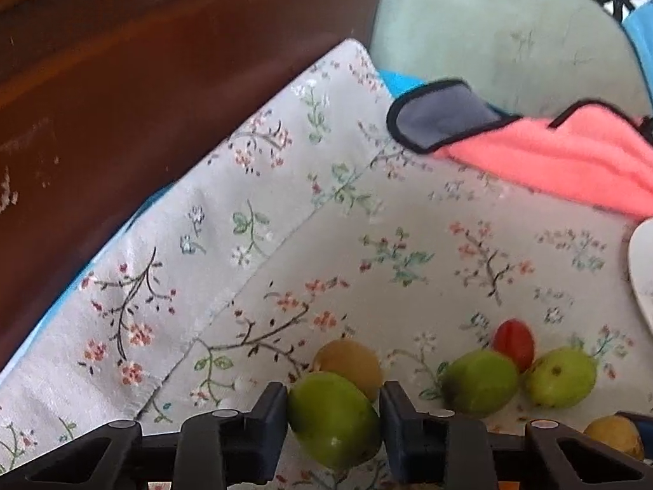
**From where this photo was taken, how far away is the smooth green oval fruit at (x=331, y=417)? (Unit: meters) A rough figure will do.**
0.13m

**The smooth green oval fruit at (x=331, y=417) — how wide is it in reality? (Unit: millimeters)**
24mm

